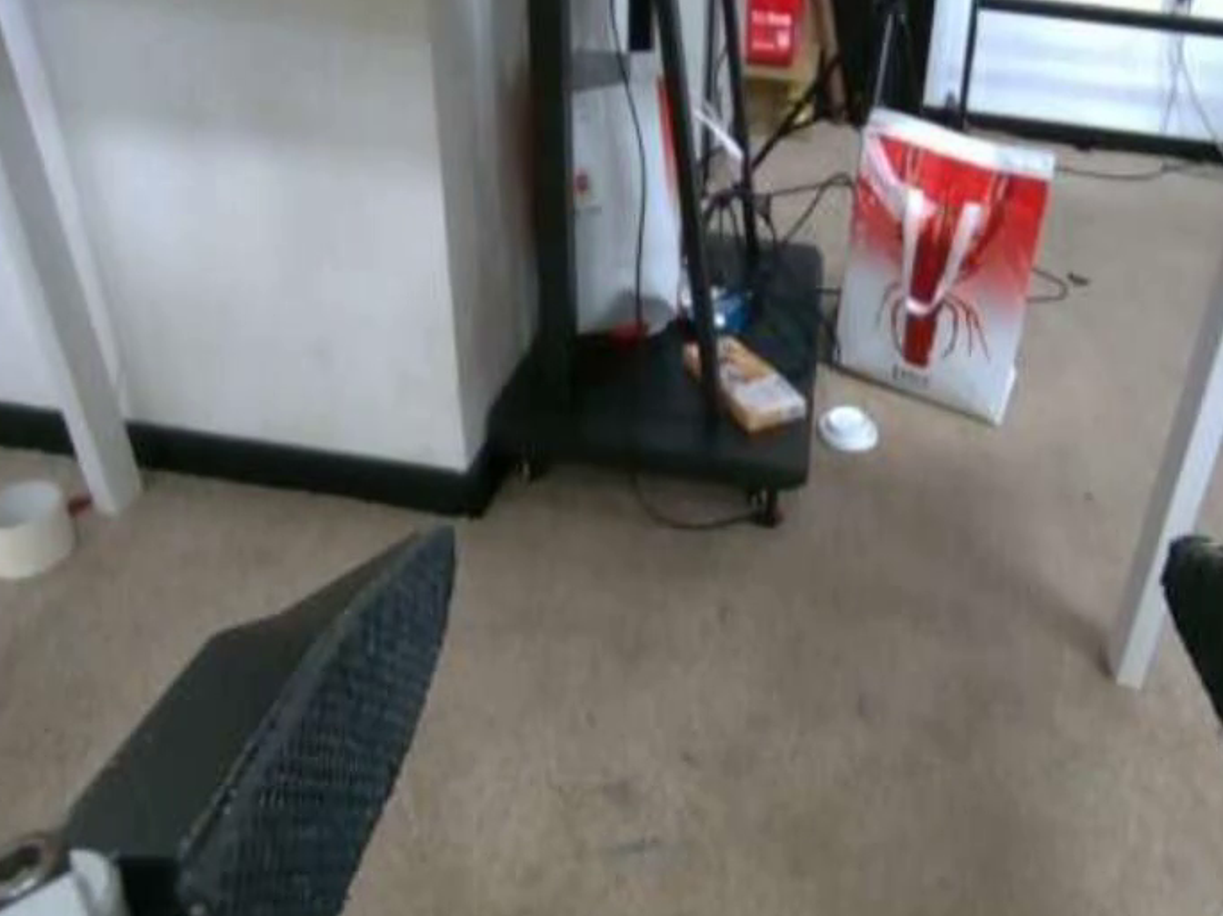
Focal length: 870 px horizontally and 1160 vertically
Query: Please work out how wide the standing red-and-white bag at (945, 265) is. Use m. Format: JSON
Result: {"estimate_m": 0.28}
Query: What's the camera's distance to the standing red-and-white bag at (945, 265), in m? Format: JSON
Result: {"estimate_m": 1.32}
